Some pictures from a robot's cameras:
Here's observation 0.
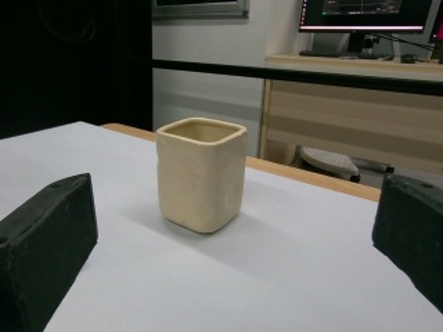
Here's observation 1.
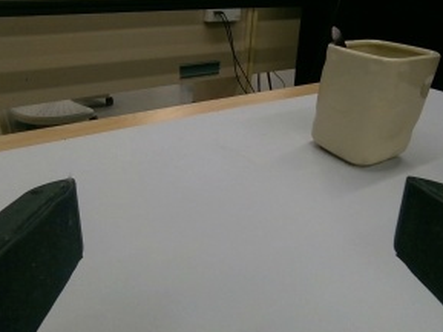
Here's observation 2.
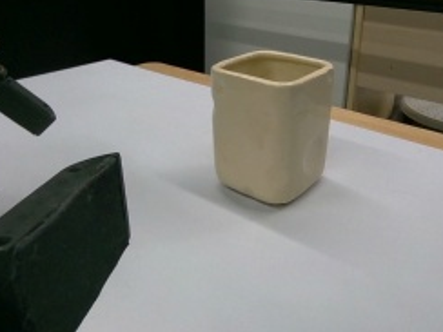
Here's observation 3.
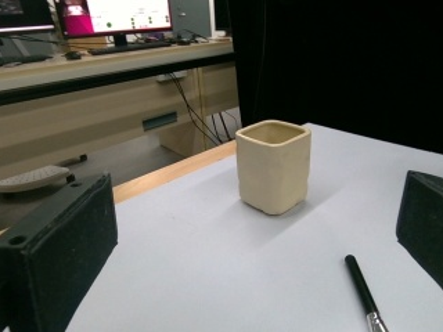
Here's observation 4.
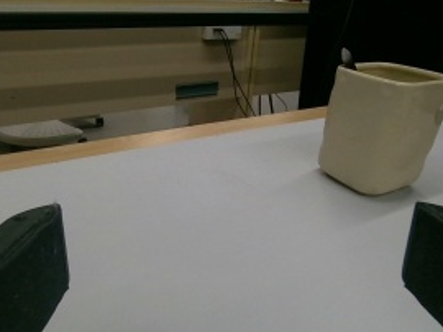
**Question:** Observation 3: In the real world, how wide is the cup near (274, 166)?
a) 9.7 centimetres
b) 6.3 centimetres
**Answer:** a

